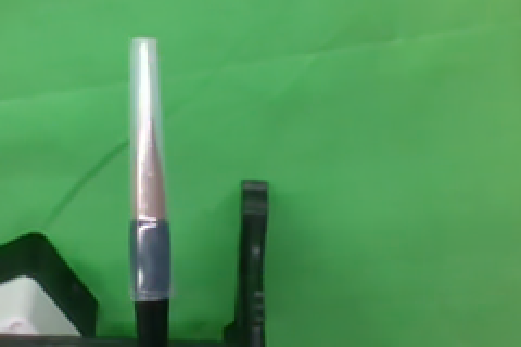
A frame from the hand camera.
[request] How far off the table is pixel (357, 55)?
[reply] 0.0 cm
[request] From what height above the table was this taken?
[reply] 41.0 cm
